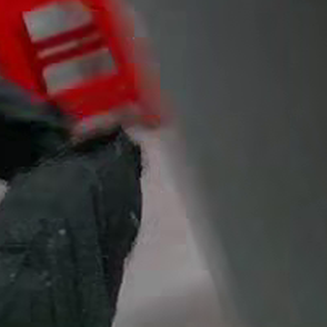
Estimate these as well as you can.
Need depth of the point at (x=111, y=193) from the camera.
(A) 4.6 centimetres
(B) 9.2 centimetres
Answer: B
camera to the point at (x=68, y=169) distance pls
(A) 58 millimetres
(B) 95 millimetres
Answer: B
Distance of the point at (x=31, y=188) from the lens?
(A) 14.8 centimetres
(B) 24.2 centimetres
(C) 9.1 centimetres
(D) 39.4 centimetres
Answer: C
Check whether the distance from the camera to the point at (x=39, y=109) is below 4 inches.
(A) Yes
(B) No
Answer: B
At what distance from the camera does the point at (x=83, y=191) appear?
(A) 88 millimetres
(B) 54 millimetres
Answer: A
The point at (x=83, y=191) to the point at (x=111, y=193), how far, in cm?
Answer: 0.5 centimetres
